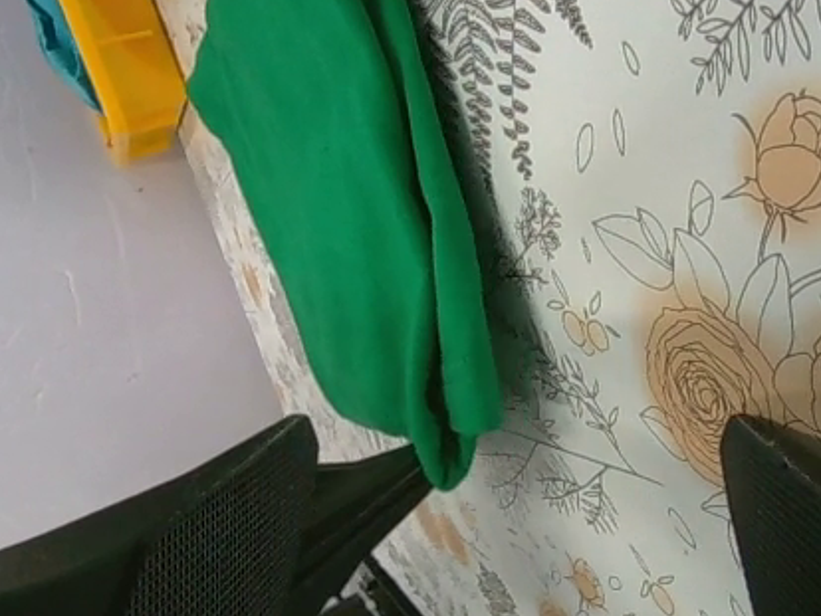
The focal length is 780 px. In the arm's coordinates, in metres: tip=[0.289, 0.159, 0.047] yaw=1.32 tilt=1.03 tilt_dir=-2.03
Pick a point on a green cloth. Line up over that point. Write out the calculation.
Green cloth: at (310, 84)
Spot straight below the gripper: (667, 364)
Error right in the picture: about -0.134 m
Error up in the picture: about 0.019 m
Picture right, in the arm's axes = (cos(yaw), sin(yaw)) = (cos(1.32), sin(1.32)) = (0.248, 0.969)
Picture up, in the arm's axes = (-sin(yaw), cos(yaw)) = (-0.969, 0.248)
Move = error right * picture right + error up * picture up = -0.134 * (0.248, 0.969) + 0.019 * (-0.969, 0.248) = (-0.052, -0.125) m
New position = tip + move = (0.289, 0.159) + (-0.052, -0.125) = (0.237, 0.034) m
Length of the move = sqrt((-0.052)^2 + (-0.125)^2) = 0.135 m
Lined up before moving (within 0.02 m)? 0.135 >= 0.02, so no
